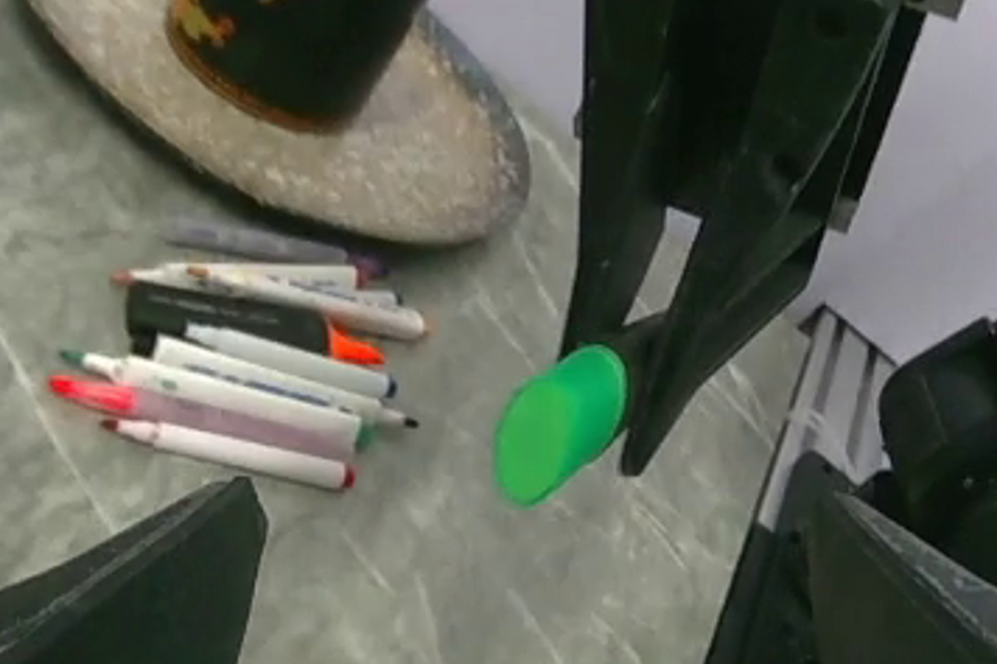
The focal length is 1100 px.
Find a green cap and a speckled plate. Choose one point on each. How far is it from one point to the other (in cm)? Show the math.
Green cap: pixel (564, 418), depth ≈ 20.1 cm
Speckled plate: pixel (432, 163), depth ≈ 57.2 cm
Difference across the image ≈ 14.1 cm
Depth difference = 57.2 − 20.1 = 37.1 cm
Total distance = √(difference across the image² + depth difference²) = √(14.1² + 37.1²) = 39.7 cm
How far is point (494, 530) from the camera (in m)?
0.431
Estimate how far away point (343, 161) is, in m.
0.527
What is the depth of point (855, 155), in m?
0.271
